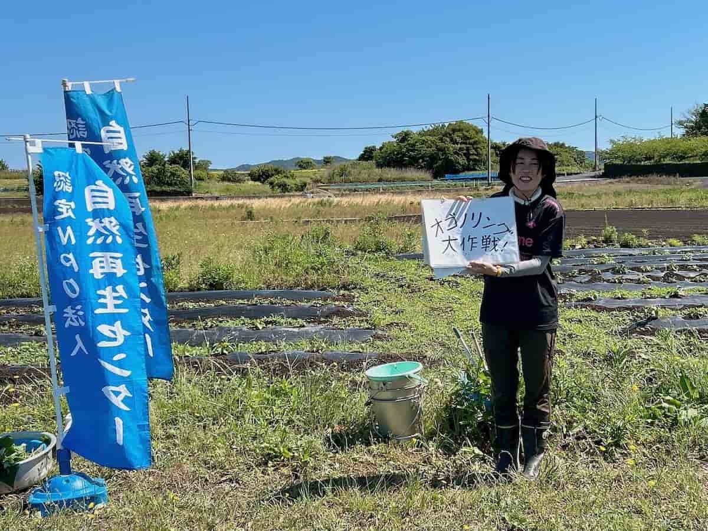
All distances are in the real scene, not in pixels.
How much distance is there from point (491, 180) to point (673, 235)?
32935 millimetres

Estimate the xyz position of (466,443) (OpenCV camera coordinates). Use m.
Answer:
(0.65, 1.03, 3.46)

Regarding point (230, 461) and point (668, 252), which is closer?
point (230, 461)

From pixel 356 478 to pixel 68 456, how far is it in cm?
145

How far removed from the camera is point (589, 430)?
3492 mm

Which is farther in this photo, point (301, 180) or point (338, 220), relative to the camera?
point (301, 180)

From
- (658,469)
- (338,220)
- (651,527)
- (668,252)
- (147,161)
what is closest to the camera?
(651,527)

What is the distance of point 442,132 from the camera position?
61.8 meters

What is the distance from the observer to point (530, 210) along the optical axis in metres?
3.00

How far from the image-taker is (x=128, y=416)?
277cm

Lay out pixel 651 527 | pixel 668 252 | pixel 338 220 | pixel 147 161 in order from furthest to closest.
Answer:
1. pixel 147 161
2. pixel 338 220
3. pixel 668 252
4. pixel 651 527

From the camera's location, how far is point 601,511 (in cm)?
268

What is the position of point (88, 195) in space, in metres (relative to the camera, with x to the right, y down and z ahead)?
(-1.23, -0.32, 2.76)

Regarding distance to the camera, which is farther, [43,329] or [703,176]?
[703,176]

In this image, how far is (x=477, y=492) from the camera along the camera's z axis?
114 inches

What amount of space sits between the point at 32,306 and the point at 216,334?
3.35m

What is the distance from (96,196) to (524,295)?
6.88 feet

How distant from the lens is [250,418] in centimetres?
369

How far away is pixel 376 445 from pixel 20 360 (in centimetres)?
393

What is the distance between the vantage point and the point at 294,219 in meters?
20.2

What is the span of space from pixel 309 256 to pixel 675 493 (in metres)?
7.36

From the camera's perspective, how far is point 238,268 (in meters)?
9.48

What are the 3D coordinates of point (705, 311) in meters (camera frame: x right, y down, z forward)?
(3.88, 0.51, 6.56)
